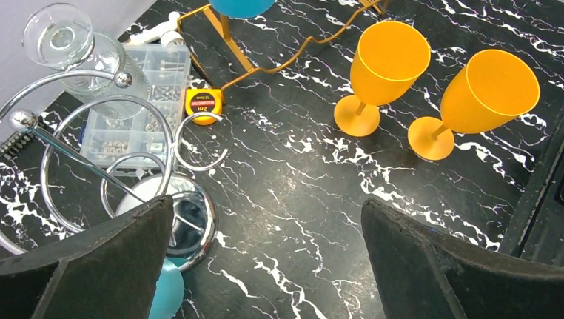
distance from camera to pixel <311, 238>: 0.46 meters
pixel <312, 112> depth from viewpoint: 0.53 meters
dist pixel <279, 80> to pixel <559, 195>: 0.47 meters
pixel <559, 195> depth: 0.50 meters
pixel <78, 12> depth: 0.25 meters
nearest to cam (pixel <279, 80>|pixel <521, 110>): Pixel <521, 110>
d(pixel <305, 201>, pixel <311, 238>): 0.05 meters
